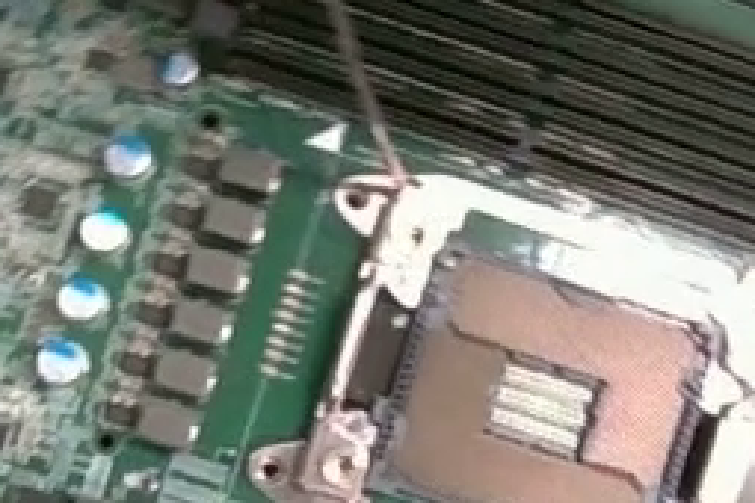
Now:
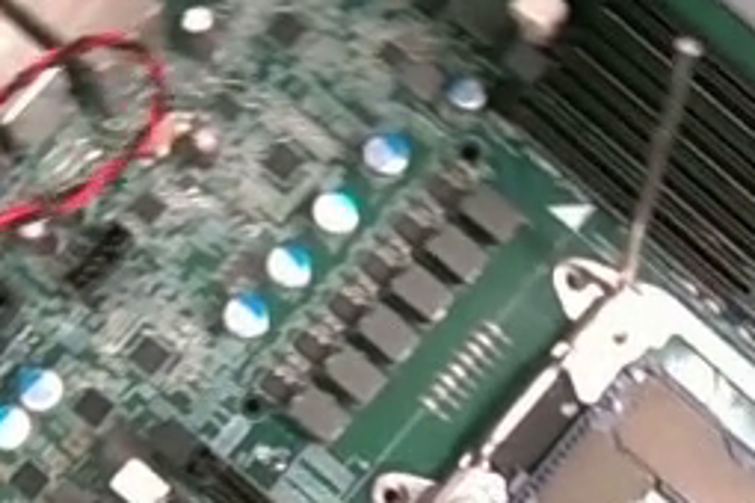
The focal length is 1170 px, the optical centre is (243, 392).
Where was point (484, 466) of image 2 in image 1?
[340, 407]
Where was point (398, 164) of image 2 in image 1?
[143, 161]
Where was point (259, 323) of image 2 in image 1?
[76, 363]
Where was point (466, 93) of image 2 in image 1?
[179, 68]
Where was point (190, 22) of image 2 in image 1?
out of view
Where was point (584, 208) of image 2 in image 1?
[338, 128]
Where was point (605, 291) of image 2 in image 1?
[388, 197]
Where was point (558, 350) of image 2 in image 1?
[365, 271]
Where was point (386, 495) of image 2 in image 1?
[265, 471]
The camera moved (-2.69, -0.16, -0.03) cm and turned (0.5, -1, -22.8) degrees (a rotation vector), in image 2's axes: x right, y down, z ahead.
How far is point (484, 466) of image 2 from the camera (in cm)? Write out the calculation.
In image 1: (340, 407)
Lens distortion: small
Corrected for the turn = (340, 407) rotated by (-0.5, 1, 22.8) degrees = (345, 457)
Disparity in x = 345 − 484 = -139 px
Pixels from centre = 345 − 243 = 102 px
Depth = (focal length × move right − pixels from centre × move ahead) ÷ disparity = (1170 × (-2.69) − 102 × (-0.03)) ÷ (-139) = (-3147.3 − (-3.06)) ÷ (-139) = -3144.24 ÷ (-139) = 22.6 cm
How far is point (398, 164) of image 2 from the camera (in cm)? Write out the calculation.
In image 1: (143, 161)
Lens distortion: small
Corrected for the turn = (143, 161) rotated by (-0.5, 1, 22.8) degrees = (258, 155)
Disparity in x = 258 − 398 = -140 px
Pixels from centre = 258 − 243 = 15 px
Depth = (focal length × move right − pixels from centre × move ahead) ÷ disparity = (1170 × (-2.69) − 15 × (-0.03)) ÷ (-140) = (-3147.3 − (-0.45)) ÷ (-140) = -3146.85 ÷ (-140) = 22.5 cm
